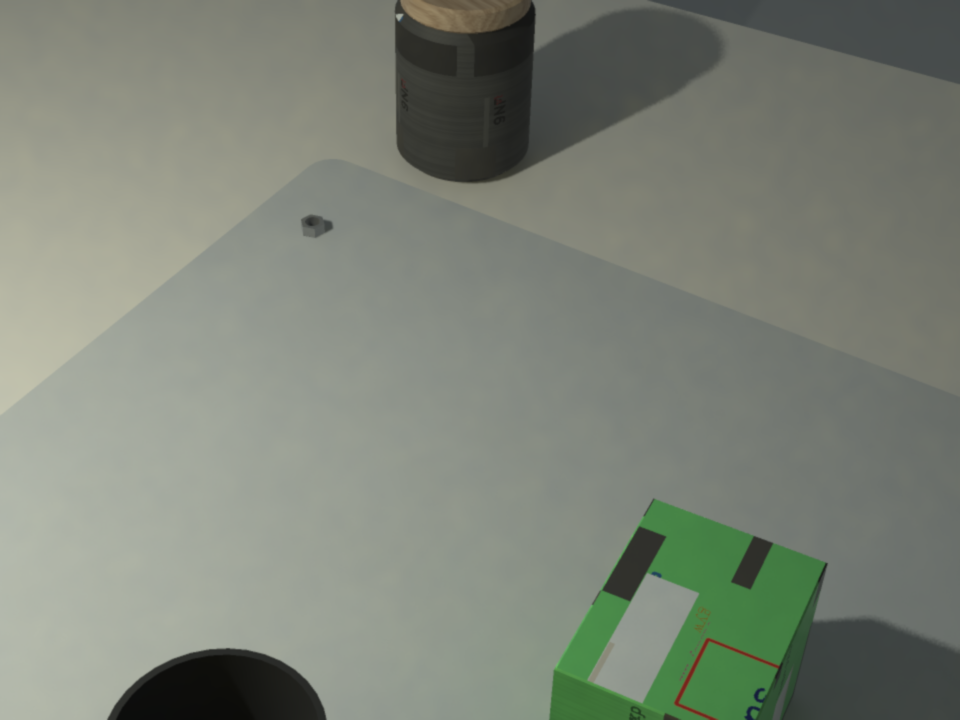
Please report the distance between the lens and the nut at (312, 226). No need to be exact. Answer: 92 centimetres, roughly.
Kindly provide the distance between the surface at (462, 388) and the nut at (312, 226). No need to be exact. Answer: I get 16 centimetres.
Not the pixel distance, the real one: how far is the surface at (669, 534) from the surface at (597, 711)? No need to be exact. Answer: Looks like 8 centimetres.
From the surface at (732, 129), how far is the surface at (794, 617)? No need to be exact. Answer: Looks like 49 centimetres.
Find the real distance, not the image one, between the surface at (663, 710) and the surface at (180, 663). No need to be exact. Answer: Somewhere around 18 centimetres.
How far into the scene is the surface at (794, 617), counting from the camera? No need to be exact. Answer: It's about 60 centimetres away.
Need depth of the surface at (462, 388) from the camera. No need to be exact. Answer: Depth: 83 centimetres.
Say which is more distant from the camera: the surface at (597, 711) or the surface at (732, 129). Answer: The surface at (732, 129) is farther.
